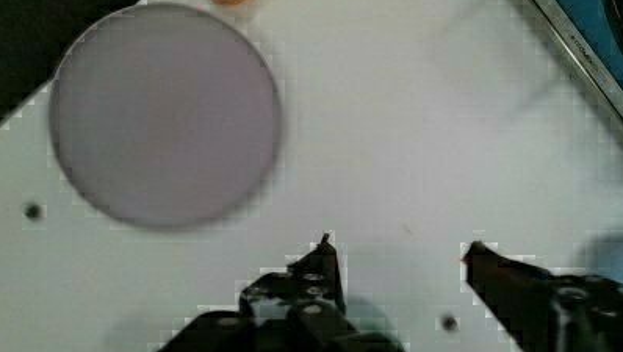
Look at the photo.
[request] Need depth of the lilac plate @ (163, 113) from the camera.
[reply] 0.506 m.
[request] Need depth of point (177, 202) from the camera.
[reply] 0.516 m.
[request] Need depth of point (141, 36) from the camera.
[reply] 0.500 m.
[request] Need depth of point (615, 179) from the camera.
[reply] 0.541 m.
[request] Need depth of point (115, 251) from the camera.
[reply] 0.527 m.
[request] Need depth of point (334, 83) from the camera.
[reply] 0.539 m.
